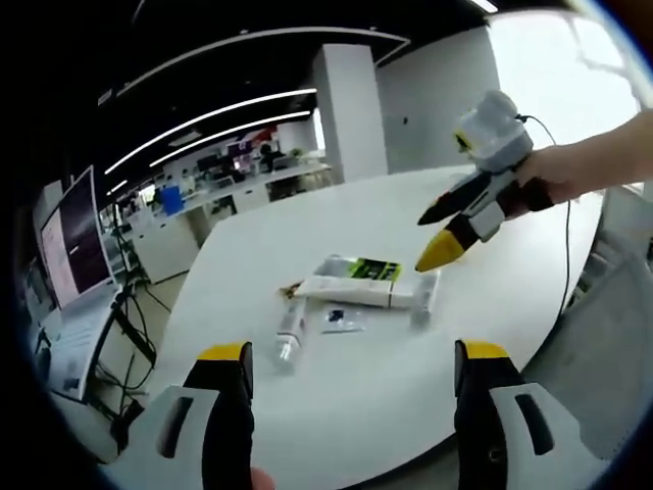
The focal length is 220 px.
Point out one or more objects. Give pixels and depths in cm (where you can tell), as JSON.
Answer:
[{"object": "green packet", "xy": [369, 268], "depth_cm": 41.2}, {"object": "small sachet", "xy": [336, 319], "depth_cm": 31.1}, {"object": "clear bottle", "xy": [424, 297]}, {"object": "small red-labelled tube", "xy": [287, 329], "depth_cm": 27.0}, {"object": "big white tube", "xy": [351, 289], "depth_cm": 32.7}, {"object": "white table", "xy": [306, 214], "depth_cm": 78.3}]

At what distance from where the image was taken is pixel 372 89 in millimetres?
2312

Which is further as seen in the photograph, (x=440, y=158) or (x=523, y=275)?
(x=440, y=158)

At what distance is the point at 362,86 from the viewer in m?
2.250

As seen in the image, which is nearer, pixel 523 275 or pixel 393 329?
pixel 393 329

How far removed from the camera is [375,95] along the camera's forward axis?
236.8cm

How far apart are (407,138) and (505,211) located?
133.07 inches

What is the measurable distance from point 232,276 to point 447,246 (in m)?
0.478

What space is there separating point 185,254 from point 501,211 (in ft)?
9.433

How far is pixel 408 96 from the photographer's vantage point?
8.343 feet

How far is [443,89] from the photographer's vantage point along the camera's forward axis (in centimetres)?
200.9

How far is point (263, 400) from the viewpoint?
0.200m

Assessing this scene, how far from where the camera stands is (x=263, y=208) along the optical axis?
1023 mm

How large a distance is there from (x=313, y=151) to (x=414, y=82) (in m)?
3.064

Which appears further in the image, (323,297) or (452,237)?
(323,297)

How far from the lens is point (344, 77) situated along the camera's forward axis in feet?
6.930

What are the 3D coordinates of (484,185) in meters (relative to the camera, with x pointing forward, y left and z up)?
(0.212, -0.162, 0.079)

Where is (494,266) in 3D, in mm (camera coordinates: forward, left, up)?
(351, -285, -30)
